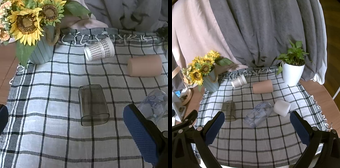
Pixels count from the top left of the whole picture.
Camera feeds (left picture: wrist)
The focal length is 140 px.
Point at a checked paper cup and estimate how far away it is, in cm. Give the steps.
Position in the image: (99, 49)
Endpoints: (84, 53), (113, 45)
Span in the image = √((113 − 84)² + (53 − 45)²) = 30 px
True span ≈ 10.4 cm
Distance = focal length × true span / span in the image = 140 × 10.4 / 30 = 48.5 cm
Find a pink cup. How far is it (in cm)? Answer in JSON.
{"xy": [145, 66], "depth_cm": 38.5}
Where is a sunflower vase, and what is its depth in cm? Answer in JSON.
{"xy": [42, 49], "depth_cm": 45.5}
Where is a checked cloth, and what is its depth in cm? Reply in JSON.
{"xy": [67, 149], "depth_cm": 28.2}
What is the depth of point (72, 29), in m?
0.58
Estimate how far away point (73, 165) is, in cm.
25.1
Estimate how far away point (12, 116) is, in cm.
34.8
